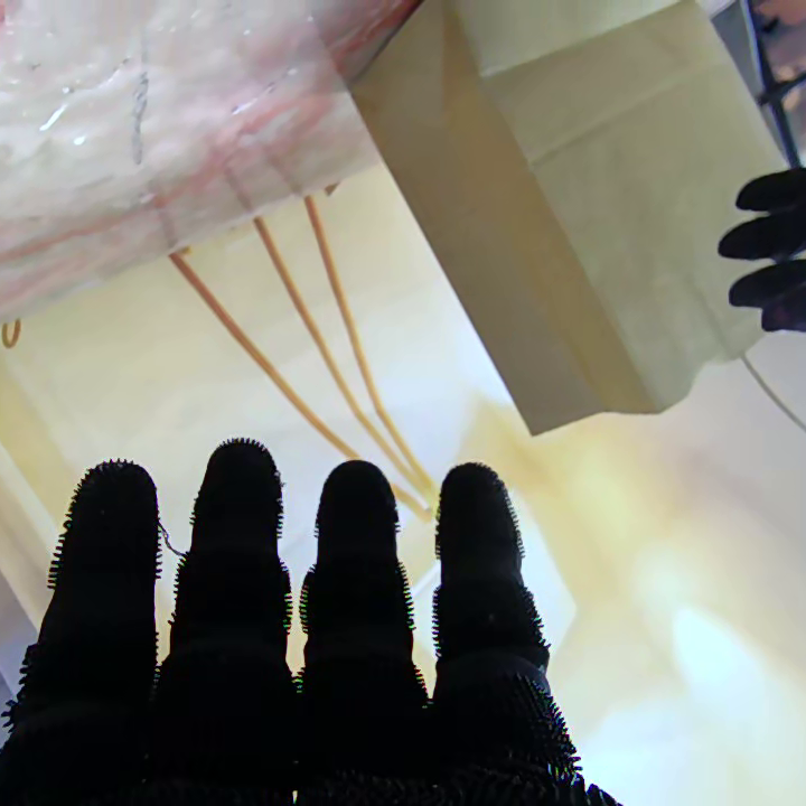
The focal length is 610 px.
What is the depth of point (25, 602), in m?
0.50
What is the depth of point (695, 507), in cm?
89.5
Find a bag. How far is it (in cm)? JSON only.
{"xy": [603, 224], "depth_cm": 35.1}
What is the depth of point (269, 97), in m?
0.35
